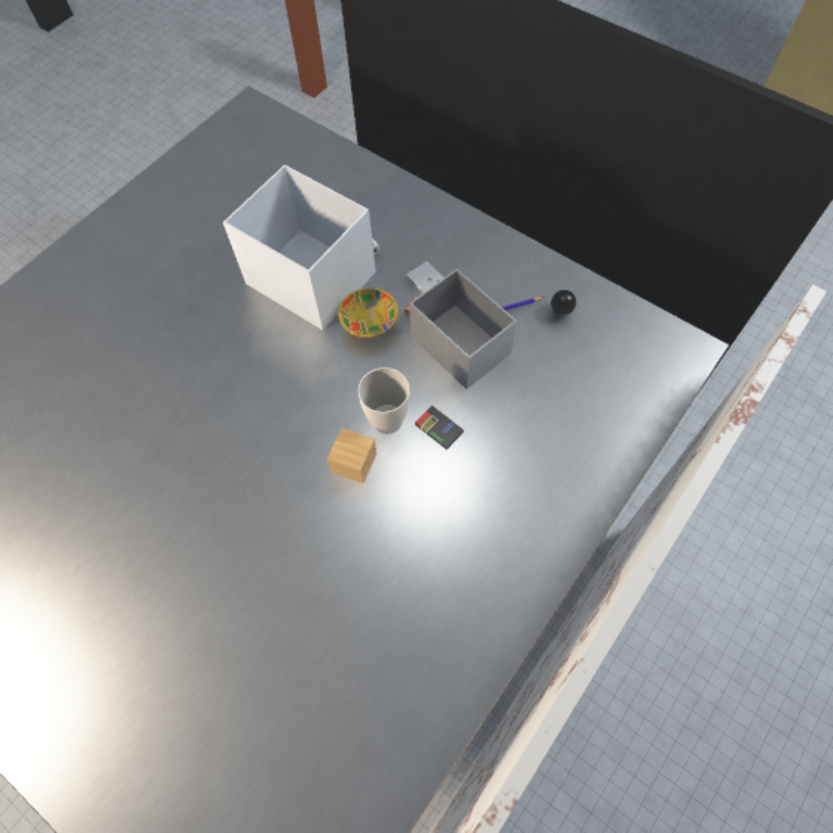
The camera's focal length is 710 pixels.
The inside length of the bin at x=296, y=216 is 16.7 cm.
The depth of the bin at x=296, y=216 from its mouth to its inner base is 15.1 cm.
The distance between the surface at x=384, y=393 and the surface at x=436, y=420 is 9.1 cm.
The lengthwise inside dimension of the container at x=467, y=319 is 13.0 cm.
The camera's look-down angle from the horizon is 63°.
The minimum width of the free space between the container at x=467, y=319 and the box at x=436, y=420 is 6.2 cm.
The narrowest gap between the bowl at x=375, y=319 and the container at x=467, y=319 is 2.7 cm.
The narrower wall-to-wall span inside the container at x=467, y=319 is 9.5 cm.
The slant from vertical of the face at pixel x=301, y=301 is 0°.
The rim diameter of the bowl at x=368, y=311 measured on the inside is 9.1 cm.
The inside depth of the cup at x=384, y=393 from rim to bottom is 9.1 cm.
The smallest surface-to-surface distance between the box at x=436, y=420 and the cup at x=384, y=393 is 1.7 cm.
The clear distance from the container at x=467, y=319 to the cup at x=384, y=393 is 9.3 cm.
